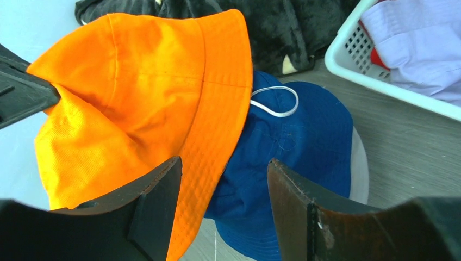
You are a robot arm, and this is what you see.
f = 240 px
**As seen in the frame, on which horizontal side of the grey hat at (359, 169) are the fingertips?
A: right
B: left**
B

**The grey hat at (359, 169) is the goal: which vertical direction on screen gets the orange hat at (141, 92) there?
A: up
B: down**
B

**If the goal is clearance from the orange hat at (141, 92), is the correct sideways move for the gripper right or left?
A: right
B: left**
A

